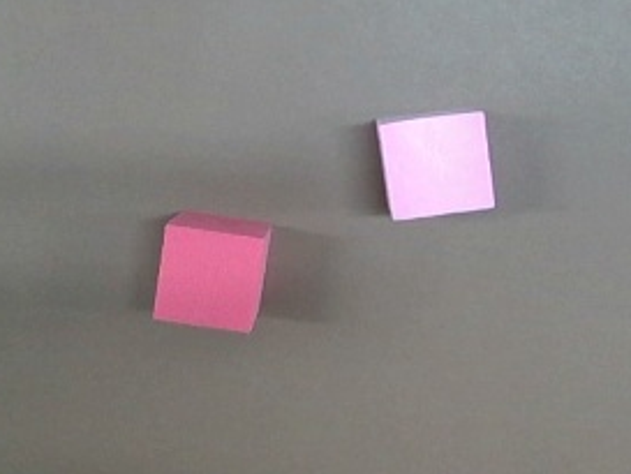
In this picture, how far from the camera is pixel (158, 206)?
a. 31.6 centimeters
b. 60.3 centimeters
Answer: b
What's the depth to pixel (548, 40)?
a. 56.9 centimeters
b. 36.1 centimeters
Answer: a
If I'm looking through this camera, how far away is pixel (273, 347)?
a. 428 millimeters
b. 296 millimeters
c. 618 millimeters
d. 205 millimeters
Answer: c
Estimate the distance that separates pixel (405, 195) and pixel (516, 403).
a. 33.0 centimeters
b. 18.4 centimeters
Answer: b
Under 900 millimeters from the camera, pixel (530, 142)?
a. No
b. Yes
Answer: b
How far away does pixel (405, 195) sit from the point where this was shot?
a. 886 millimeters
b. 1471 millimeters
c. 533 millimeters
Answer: c
